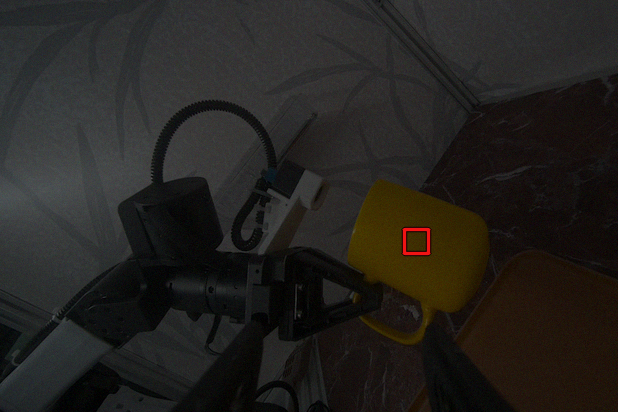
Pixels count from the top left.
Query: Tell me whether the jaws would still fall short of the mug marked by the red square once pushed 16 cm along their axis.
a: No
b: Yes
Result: a: No
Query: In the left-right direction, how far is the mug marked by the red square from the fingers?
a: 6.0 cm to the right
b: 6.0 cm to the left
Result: a: 6.0 cm to the right
